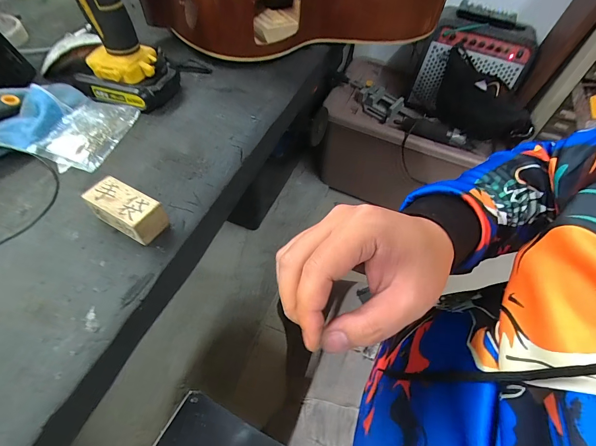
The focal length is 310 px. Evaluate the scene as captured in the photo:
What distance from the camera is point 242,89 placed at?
41.9 cm

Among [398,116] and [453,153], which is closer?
[453,153]

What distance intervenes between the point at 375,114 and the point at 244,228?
1.966 ft

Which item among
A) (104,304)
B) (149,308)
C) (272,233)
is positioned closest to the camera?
(104,304)

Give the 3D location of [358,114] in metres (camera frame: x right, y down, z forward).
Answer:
(0.204, -0.365, 1.061)

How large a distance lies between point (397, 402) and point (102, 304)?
0.804ft

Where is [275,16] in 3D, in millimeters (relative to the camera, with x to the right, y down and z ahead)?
(-39, -356, 543)

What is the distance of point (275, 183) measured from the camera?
108.5 centimetres

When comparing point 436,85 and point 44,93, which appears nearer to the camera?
point 44,93

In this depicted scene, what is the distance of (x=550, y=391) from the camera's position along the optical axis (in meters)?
0.17

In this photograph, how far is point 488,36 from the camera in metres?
0.85

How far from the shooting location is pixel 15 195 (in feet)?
0.97

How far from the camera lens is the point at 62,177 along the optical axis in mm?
312

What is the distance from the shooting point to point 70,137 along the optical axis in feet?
1.10

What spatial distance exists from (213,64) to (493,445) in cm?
49.8

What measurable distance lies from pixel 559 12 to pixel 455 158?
17.81 inches

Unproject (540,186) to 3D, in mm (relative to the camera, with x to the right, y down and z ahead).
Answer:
(224, -34, 291)

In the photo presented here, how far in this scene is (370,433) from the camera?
26.8 cm

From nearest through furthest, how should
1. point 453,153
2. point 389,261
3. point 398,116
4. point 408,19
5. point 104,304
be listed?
1. point 389,261
2. point 104,304
3. point 408,19
4. point 453,153
5. point 398,116

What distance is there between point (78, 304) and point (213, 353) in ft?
2.44

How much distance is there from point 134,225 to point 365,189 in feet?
3.58

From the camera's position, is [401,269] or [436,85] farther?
[436,85]

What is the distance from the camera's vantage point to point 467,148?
0.92 m
